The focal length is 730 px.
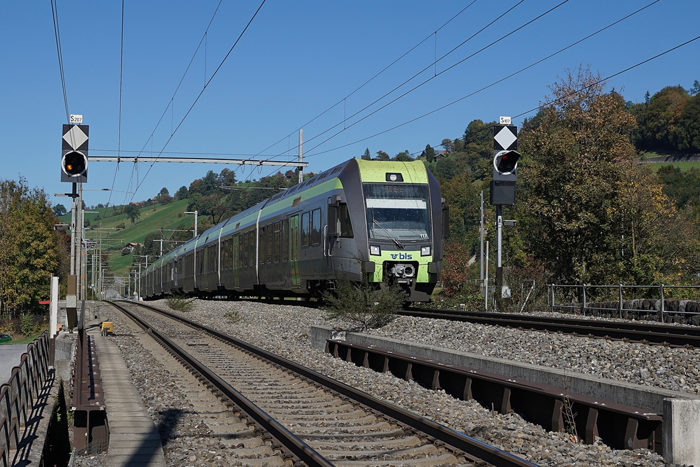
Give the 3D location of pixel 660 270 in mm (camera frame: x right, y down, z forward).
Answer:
(12395, 1473, 29279)

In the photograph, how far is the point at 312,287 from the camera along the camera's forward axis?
2181cm

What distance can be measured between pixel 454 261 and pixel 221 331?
39.9m

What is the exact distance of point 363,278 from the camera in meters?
18.1

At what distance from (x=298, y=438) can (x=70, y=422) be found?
639cm

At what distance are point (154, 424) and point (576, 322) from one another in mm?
11448

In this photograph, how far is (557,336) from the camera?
13502 millimetres

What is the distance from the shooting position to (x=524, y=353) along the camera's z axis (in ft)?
40.8

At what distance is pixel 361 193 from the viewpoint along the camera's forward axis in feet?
61.3

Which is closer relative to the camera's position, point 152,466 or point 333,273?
point 152,466

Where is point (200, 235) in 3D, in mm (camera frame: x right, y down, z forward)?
(-8931, 115, 43689)

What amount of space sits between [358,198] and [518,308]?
7.29 m

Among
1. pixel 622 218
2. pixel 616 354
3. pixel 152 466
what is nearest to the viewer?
pixel 152 466

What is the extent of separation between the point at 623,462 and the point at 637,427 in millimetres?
551

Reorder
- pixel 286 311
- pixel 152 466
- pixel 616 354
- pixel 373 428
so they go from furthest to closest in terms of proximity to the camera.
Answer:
1. pixel 286 311
2. pixel 616 354
3. pixel 373 428
4. pixel 152 466

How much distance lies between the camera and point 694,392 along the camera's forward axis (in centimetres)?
878

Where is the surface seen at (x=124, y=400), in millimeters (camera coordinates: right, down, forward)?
(-3013, 2227, 9764)

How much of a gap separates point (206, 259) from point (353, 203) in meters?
23.0

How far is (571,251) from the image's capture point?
29.6 metres

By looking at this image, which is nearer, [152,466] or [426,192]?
[152,466]

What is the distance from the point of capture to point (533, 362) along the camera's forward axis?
11.6m

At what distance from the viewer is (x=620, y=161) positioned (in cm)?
2912

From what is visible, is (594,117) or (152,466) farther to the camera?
(594,117)
